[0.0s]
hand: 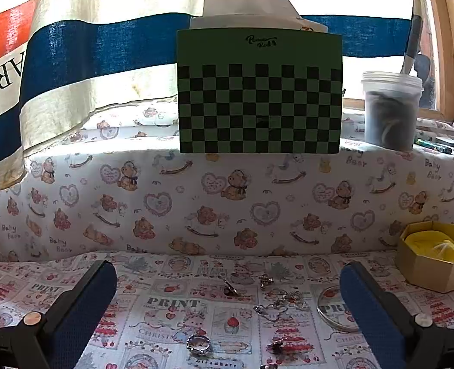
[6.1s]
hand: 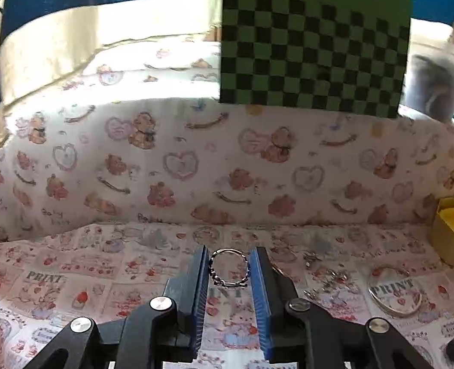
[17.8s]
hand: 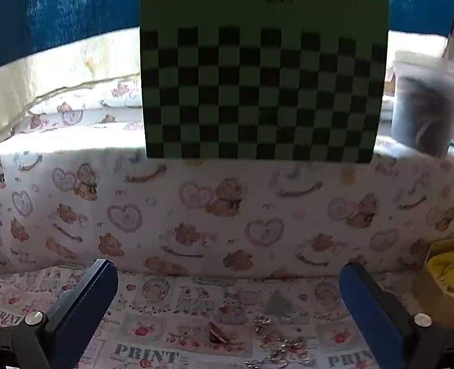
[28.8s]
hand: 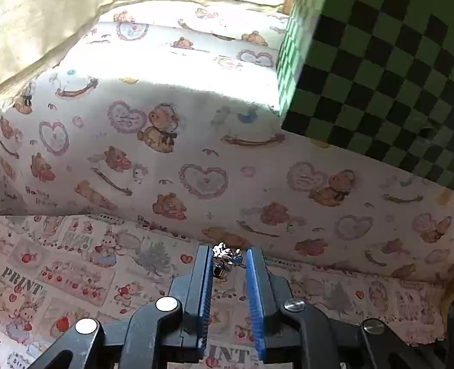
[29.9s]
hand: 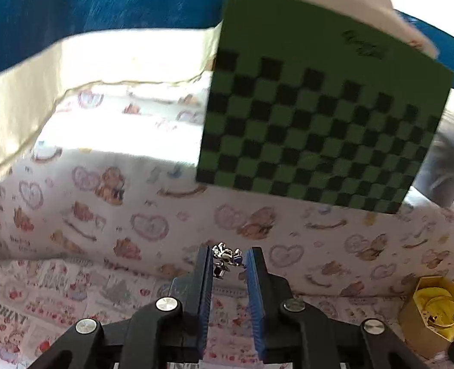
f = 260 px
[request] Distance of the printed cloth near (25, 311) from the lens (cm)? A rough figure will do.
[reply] 18 centimeters.
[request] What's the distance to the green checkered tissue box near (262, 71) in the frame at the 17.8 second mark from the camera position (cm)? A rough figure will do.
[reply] 16 centimeters.
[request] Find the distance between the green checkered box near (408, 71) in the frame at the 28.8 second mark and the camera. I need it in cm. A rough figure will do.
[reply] 10 centimeters.
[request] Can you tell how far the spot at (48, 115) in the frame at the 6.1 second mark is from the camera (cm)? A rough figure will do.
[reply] 23 centimeters.
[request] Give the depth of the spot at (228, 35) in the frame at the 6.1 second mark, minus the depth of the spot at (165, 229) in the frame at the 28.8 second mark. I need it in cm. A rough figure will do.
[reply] -6 centimeters.
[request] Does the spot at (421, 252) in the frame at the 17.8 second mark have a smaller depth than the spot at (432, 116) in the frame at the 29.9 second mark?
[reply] No.
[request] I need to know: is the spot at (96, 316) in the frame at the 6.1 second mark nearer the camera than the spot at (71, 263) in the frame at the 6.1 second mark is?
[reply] Yes.
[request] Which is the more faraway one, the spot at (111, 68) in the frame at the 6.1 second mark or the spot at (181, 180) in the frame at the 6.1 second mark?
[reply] The spot at (111, 68) in the frame at the 6.1 second mark.
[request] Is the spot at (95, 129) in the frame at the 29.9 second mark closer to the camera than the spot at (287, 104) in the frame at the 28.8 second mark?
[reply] No.
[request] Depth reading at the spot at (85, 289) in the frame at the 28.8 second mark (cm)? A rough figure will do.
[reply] 18 centimeters.
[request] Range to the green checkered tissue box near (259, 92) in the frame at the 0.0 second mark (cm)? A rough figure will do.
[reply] 25 centimeters.
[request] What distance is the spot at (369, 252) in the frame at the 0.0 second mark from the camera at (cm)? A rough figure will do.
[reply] 32 centimeters.
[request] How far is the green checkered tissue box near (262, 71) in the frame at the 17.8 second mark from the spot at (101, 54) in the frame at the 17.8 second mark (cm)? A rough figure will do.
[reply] 13 centimeters.
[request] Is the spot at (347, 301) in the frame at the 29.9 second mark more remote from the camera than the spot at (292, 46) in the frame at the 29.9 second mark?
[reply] Yes.
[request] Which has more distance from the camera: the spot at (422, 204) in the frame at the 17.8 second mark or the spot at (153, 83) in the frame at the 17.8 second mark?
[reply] The spot at (422, 204) in the frame at the 17.8 second mark.
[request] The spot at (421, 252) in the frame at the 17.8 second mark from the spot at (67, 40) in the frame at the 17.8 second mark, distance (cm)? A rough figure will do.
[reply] 43 centimeters.
